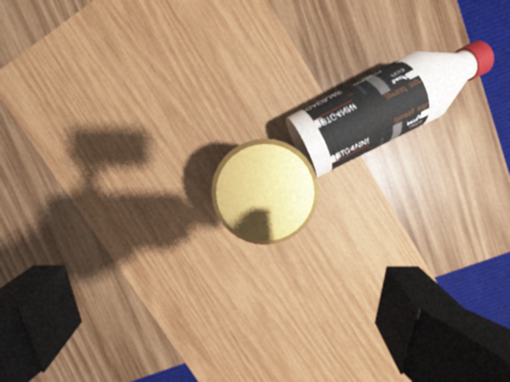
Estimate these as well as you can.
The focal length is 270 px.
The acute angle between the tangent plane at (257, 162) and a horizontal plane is 0°.
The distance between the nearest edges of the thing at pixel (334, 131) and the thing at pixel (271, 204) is 0.4 inches.
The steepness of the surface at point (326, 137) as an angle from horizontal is 3°.
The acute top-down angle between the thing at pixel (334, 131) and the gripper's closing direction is 27°.
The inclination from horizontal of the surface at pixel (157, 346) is 0°.
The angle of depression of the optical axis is 84°.
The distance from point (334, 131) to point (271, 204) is 3.5 inches.
